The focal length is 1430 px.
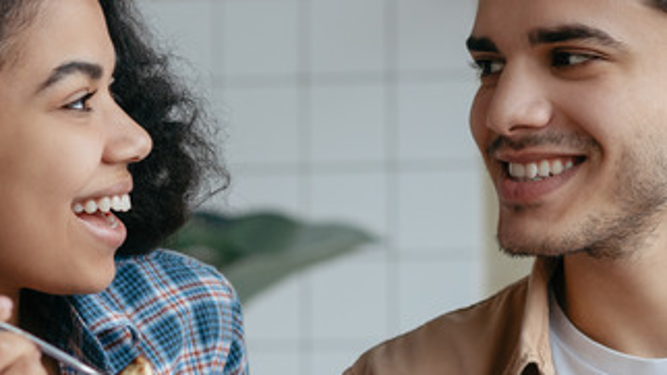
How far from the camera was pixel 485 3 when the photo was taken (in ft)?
5.33

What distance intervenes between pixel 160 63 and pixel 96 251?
0.40m

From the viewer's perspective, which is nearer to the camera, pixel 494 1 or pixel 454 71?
pixel 494 1

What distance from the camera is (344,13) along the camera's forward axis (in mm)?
3279

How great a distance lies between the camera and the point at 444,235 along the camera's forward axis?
3.25 m

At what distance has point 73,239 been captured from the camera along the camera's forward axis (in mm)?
1423

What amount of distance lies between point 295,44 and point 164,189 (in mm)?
1594

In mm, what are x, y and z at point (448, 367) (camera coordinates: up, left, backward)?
(-210, -134, -1654)

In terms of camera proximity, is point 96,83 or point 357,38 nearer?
point 96,83

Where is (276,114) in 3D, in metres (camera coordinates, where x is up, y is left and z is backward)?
(0.17, 0.13, -3.30)

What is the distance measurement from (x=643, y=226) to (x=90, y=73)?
2.03 ft

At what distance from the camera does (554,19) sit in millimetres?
1552

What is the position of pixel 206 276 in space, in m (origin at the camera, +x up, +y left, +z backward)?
(-0.11, 0.16, -1.79)

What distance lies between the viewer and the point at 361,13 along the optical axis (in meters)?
3.27

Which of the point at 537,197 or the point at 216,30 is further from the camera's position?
the point at 216,30

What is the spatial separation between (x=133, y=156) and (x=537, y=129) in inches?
16.9

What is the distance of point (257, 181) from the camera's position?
10.9ft

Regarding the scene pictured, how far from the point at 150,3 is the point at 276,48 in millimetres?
317

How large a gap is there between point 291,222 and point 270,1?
20.1 inches

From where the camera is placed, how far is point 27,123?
1.41 metres

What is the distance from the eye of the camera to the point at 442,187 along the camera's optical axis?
325cm
